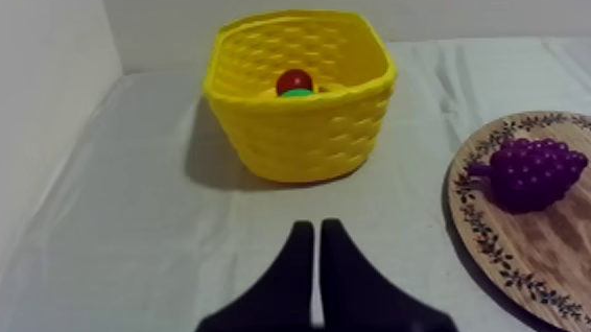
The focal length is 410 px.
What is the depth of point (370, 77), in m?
0.468
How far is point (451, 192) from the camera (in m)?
0.376
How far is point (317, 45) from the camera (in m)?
0.552
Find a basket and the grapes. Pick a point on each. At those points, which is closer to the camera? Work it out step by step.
Basket: pixel (301, 136), depth ≈ 37.9 cm
Grapes: pixel (533, 172), depth ≈ 34.1 cm
Compare the depths: 34.1 < 37.9
Answer: grapes
